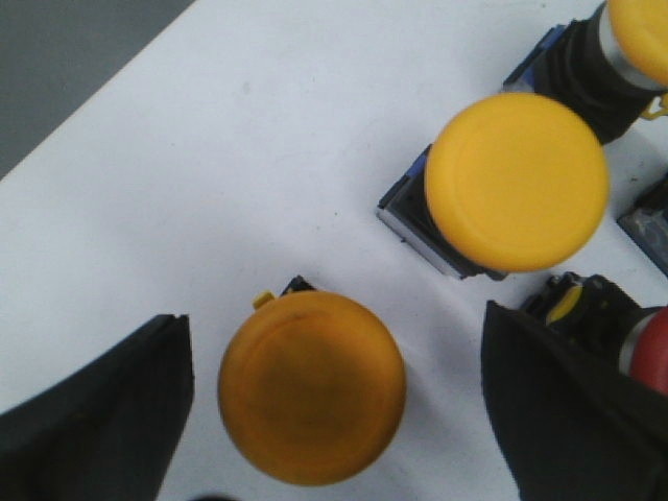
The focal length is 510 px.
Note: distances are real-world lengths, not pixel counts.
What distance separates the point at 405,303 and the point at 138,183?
10.2cm

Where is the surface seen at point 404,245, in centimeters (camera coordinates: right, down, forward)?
(2.5, 0.7, 18.1)

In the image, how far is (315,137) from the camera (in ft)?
0.601

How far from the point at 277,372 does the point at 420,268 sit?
0.089m

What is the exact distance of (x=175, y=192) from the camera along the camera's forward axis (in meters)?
0.180

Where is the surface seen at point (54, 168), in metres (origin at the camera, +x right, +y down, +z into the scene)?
(-0.097, -0.020, 0.179)

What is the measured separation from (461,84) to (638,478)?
0.147m

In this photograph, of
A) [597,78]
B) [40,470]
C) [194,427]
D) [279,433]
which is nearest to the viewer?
[40,470]

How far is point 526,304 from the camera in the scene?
17.9 cm

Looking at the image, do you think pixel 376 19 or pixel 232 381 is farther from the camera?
pixel 376 19

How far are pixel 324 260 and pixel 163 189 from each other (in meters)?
0.061

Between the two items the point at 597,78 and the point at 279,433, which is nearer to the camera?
the point at 279,433

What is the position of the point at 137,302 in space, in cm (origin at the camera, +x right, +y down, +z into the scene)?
(-6.8, 2.6, 17.6)

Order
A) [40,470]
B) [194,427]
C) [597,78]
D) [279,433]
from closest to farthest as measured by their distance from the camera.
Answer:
1. [40,470]
2. [279,433]
3. [597,78]
4. [194,427]

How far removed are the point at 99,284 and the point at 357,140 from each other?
0.102 metres

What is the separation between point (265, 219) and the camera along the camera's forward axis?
180 millimetres

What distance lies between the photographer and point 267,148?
18.2cm

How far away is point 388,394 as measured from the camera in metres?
0.103

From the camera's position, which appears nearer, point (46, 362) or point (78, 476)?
point (78, 476)

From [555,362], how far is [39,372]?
16.3 centimetres

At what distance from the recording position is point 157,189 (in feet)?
0.589

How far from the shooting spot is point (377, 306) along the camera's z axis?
0.179 m

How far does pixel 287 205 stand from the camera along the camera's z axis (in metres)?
0.181
